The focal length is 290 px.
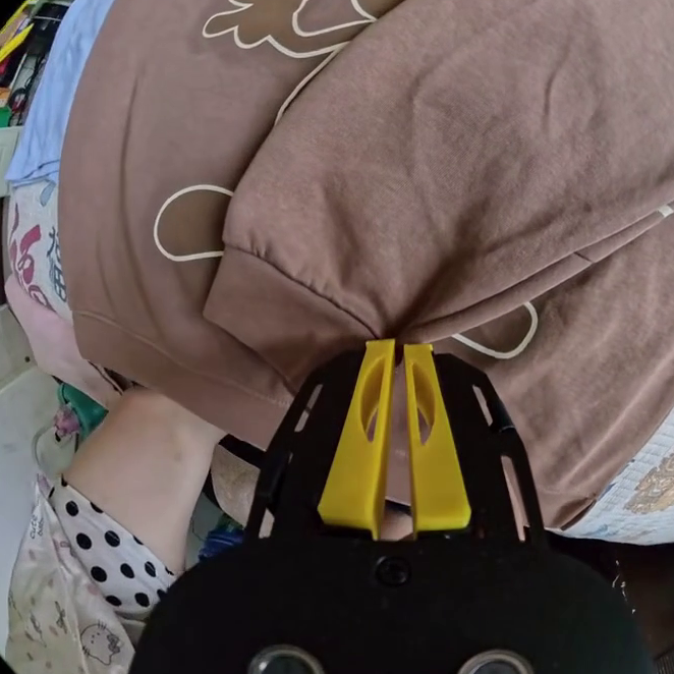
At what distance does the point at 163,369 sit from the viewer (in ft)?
1.04

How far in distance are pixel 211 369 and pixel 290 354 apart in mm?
102

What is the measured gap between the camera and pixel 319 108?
0.18 metres

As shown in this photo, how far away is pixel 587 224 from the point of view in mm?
145

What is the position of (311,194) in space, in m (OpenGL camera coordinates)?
(-0.023, 0.106, -0.205)

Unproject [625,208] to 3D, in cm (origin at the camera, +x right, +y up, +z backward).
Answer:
(20.5, 10.3, -12.8)

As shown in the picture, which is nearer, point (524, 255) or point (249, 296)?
point (524, 255)

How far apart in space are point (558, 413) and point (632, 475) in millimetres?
254

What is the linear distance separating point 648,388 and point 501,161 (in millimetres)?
287

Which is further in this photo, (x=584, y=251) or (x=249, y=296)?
(x=249, y=296)

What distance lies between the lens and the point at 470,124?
0.16 metres

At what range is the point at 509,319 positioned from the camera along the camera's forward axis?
0.667 feet

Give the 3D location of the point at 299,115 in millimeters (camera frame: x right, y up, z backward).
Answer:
(-35, 163, -180)

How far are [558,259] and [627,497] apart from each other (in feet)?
1.50

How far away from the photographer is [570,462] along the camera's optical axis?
0.23m

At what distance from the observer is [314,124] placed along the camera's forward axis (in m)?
0.18

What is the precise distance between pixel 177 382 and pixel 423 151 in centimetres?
33.9

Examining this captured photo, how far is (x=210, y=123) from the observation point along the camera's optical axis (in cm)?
20.9

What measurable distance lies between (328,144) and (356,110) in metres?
0.03

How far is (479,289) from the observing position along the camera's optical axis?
195 millimetres

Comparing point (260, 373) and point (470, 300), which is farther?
point (260, 373)
